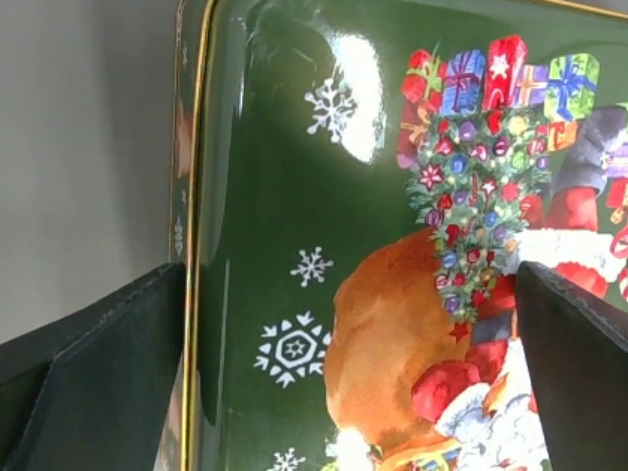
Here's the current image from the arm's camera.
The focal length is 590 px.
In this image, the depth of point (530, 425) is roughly 17.0 cm.
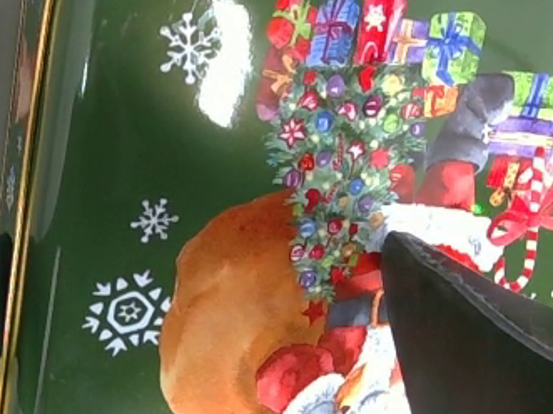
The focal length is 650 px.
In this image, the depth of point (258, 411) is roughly 15.5 cm.
